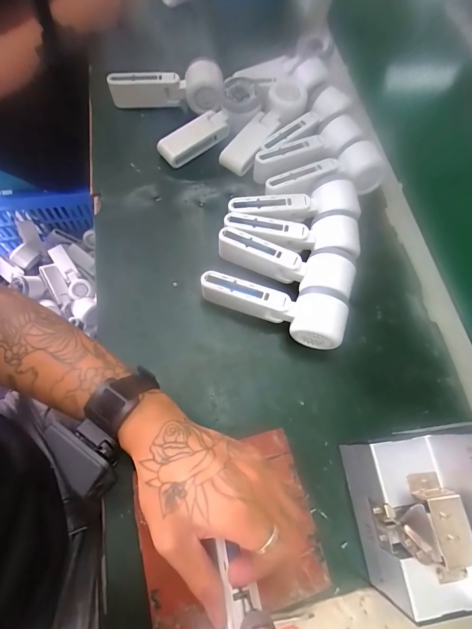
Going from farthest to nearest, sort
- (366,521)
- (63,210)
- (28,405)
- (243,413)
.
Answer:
(63,210) > (28,405) > (243,413) > (366,521)

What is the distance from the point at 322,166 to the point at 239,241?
157 millimetres

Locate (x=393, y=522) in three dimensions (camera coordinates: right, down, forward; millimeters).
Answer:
(126, 167, 266)

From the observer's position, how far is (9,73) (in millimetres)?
525

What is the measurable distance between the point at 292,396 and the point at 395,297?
7.36 inches

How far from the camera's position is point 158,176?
0.45m

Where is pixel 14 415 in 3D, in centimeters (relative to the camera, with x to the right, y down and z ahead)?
(-30.2, 13.8, 45.2)

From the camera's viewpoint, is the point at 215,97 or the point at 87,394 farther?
the point at 215,97

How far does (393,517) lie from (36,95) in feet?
2.52

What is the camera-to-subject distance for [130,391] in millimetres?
276

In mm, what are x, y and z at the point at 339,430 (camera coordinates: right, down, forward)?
(111, 125, 357)

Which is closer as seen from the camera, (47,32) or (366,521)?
(366,521)

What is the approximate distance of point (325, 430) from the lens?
35.8 centimetres

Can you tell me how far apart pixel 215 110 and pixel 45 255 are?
23.00 inches

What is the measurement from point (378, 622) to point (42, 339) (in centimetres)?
39.2

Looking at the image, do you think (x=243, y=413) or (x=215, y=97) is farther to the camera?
(x=215, y=97)

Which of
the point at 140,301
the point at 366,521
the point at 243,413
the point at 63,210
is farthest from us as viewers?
the point at 63,210

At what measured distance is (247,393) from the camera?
1.202 feet

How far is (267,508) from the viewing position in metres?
0.23

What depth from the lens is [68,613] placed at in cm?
38.6

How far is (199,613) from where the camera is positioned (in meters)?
0.26

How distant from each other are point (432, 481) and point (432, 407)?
11.5 cm

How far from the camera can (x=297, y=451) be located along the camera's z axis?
0.35m
